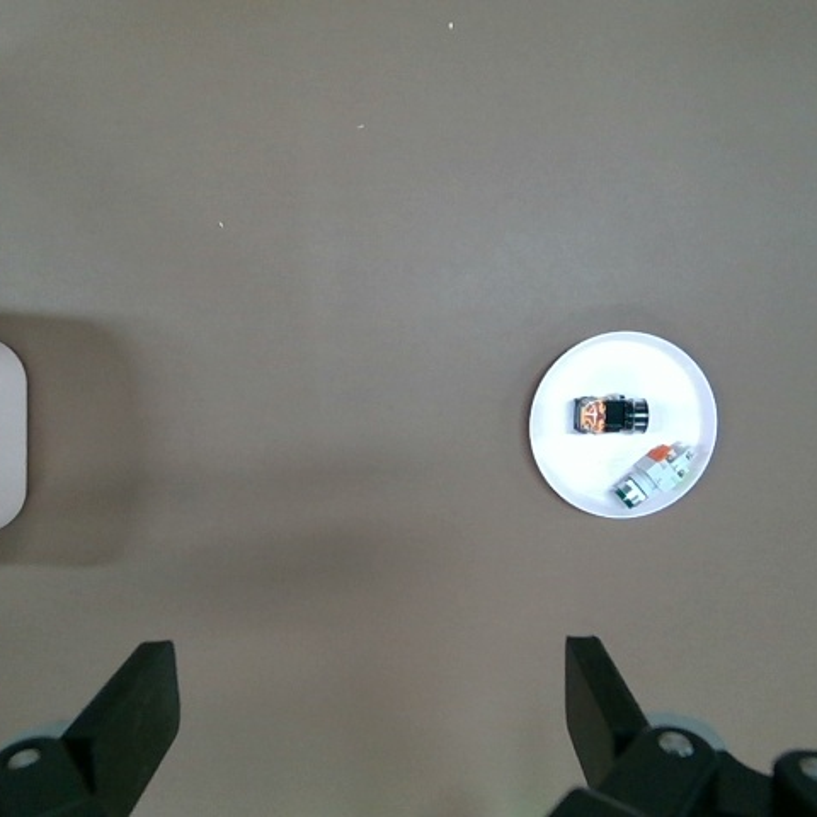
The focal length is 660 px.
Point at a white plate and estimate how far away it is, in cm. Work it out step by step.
Position in the image: (635, 365)
Endpoints: (622, 332), (622, 518)
Size in the image = 518 − 332 = 186 px
Physical size ≈ 18.4 cm
Depth = focal length × physical size / size in the image = 660 × 18.4 / 186 = 65.3 cm
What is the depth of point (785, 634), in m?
0.683
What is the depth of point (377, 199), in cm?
64.6
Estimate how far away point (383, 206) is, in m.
0.647
